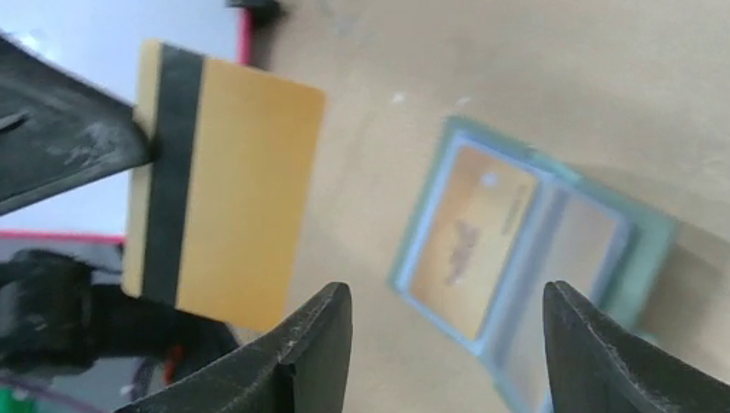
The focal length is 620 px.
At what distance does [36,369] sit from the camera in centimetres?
46.9

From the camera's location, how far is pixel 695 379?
0.265 ft

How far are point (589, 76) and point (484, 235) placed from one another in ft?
0.290

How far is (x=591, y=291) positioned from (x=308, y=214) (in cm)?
24.8

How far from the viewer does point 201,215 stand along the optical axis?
0.641 ft

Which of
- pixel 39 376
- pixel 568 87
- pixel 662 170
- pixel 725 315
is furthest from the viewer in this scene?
pixel 39 376

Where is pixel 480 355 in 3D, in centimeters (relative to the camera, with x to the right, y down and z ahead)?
(5.5, 7.1, 28.8)

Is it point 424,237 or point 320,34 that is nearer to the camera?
point 424,237

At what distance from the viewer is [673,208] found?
0.760 feet

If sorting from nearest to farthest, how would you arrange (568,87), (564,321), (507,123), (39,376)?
(564,321), (568,87), (507,123), (39,376)

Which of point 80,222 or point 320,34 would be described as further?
point 80,222

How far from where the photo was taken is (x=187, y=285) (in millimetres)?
203

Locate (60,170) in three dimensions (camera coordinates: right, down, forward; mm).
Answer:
(-88, -10, 195)

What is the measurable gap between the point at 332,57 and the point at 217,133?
0.260m

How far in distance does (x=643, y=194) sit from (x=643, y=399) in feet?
0.622

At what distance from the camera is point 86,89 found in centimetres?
19.6

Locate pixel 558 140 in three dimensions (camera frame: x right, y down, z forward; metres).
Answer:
(0.090, -0.031, 0.279)

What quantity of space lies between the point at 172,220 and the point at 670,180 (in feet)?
0.604

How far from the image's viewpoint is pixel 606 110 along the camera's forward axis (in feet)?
0.856

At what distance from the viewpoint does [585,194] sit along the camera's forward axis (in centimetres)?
24.3

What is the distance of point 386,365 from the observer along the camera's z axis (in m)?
0.355

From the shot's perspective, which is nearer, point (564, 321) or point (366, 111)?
point (564, 321)

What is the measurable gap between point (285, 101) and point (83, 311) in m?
0.384
